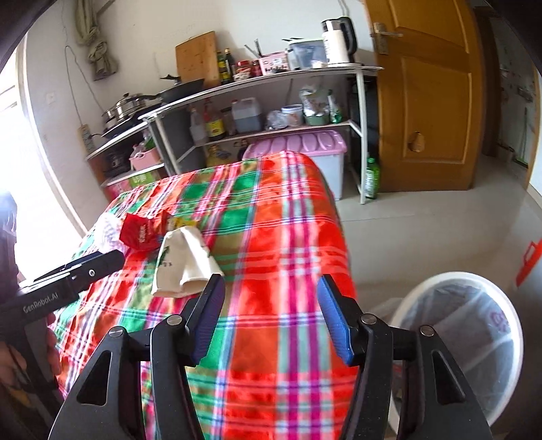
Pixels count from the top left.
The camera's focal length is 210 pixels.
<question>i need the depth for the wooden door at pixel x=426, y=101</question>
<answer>704 millimeters</answer>
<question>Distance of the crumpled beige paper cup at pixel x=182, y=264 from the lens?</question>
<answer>236 millimeters</answer>
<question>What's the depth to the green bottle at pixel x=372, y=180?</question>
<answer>1006 millimeters</answer>
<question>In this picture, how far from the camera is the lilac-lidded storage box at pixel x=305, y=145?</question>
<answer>1022 millimeters</answer>
